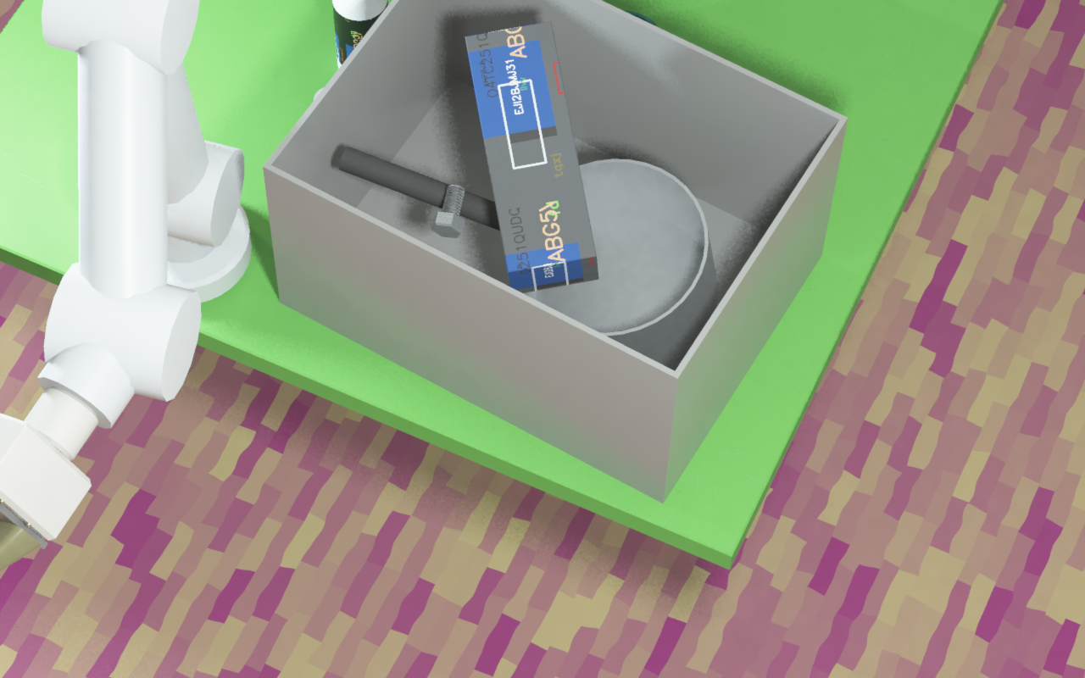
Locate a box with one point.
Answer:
(532, 158)

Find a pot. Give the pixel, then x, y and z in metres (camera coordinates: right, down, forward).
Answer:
[632,247], at (0.080, -0.081, 2.469)

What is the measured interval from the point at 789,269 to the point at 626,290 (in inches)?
5.71

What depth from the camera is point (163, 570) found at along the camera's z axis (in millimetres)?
3159

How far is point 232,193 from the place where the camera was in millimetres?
2467

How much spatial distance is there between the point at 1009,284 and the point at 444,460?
2.375 ft

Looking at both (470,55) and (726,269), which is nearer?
(470,55)

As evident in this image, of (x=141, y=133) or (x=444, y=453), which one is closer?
(x=141, y=133)

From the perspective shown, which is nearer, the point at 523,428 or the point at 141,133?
the point at 141,133

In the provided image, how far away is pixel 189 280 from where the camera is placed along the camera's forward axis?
2500 mm

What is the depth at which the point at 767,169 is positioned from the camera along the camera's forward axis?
2.493m

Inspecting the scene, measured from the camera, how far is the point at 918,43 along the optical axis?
2691 millimetres

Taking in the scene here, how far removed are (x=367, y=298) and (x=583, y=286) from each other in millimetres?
192

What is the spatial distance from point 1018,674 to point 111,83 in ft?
4.635

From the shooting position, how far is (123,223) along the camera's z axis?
2161 millimetres

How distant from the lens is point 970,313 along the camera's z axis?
3.350 meters

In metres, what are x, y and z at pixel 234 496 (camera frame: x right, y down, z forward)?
(-0.356, 0.182, 3.209)

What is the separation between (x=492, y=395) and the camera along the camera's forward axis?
8.022ft

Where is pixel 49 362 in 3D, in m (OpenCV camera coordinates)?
(-0.386, 0.018, 2.174)
